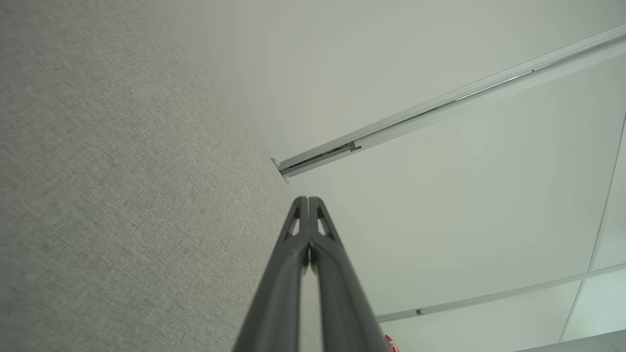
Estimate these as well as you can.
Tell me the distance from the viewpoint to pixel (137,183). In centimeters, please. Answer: 17cm, roughly.
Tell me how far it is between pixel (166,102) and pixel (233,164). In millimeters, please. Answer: Close to 97mm.
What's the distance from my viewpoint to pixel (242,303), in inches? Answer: 9in or so.
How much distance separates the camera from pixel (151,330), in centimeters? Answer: Looks like 15cm.
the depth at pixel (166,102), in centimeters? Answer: 23cm.
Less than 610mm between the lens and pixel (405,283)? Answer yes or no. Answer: No
